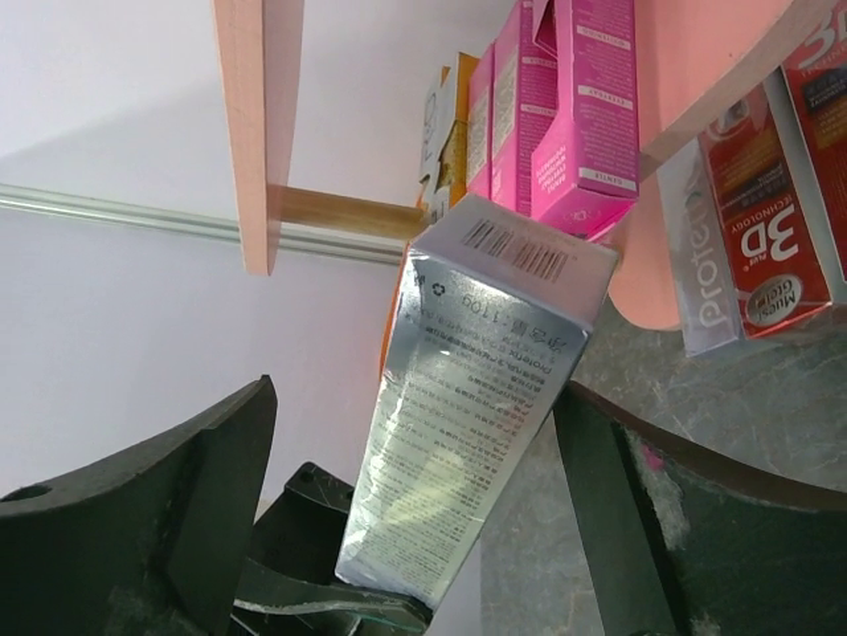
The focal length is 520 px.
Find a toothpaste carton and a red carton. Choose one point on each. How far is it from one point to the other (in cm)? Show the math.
Toothpaste carton: pixel (524, 69), depth ≈ 26.8 cm
Red carton: pixel (777, 277), depth ≈ 28.5 cm
Difference across the image ≈ 18.0 cm
Depth difference = 28.5 - 26.8 = 1.7 cm
Straight-line distance = √(difference across the image² + depth difference²) = √(18.0² + 1.7²) = 18.1 cm
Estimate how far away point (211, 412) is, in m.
0.11
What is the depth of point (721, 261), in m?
0.32
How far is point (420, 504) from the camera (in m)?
0.16
